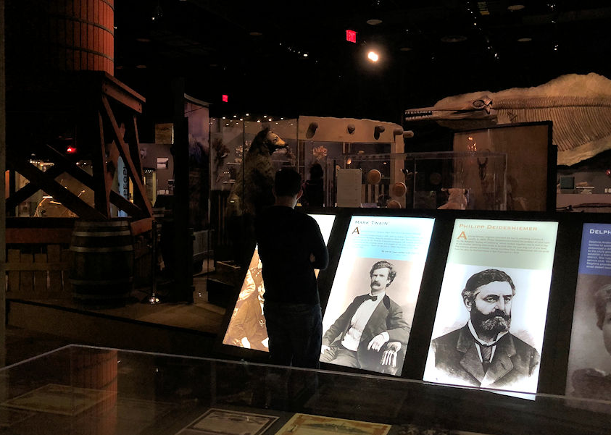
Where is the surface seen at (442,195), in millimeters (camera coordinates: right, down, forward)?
(972, -154, 3979)

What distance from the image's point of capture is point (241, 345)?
3.54 meters

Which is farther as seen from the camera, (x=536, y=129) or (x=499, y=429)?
(x=536, y=129)

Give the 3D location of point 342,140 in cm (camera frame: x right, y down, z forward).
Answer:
(43, -89, 646)

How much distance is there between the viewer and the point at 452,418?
4.33ft

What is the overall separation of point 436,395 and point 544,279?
154cm

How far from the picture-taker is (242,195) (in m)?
5.86

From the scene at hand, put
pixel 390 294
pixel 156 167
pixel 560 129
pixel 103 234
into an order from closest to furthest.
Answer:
pixel 390 294 < pixel 103 234 < pixel 560 129 < pixel 156 167

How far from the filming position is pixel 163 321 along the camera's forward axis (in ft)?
16.9

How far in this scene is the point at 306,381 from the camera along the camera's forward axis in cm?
149

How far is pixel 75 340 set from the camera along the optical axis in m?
5.53

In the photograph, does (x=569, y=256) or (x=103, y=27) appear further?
(x=103, y=27)

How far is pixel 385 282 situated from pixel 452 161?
125 cm

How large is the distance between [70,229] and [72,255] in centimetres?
52

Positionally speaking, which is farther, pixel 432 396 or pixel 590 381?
pixel 590 381

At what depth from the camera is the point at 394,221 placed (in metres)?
3.32

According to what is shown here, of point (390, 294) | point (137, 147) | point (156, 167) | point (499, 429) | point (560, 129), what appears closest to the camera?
point (499, 429)

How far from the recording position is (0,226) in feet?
8.61

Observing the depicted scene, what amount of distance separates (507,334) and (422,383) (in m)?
1.45

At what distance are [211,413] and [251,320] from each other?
2.24 meters

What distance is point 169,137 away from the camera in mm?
12567

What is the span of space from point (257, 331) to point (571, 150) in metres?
7.19

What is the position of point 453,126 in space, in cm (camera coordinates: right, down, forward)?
(203, -125, 770)
